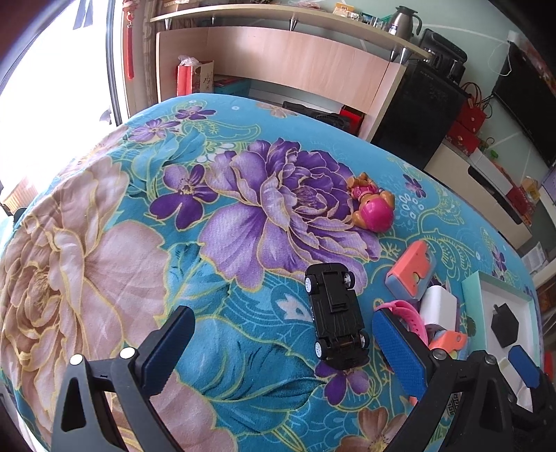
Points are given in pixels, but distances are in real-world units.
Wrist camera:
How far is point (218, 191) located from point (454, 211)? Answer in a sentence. Measured point to point, point (218, 191) and point (454, 211) are 365 millimetres apart.
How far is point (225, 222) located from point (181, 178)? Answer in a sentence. Measured point to point, point (225, 222) and point (181, 178) are 69 millimetres apart.
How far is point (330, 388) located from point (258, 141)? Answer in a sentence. Measured point to point, point (330, 388) and point (258, 141) are 281 millimetres apart.
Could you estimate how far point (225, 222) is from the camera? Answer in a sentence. The range from the camera to point (225, 222) is 180 millimetres.
